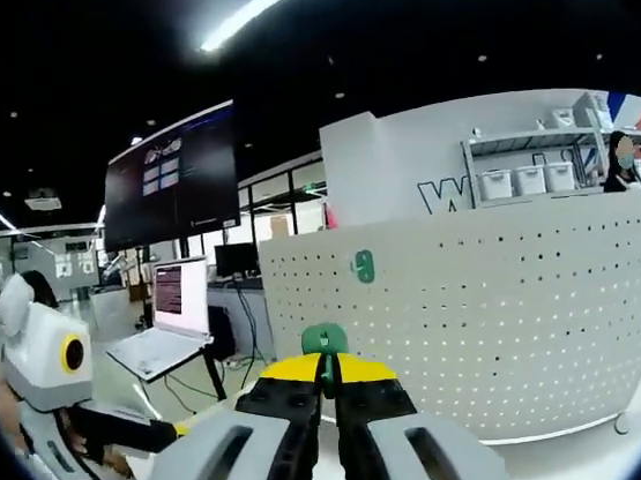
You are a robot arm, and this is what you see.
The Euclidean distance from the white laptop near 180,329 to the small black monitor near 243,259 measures 2.251 metres.
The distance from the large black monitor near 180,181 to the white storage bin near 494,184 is 2.180 metres.
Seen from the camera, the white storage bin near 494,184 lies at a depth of 1.689 metres.
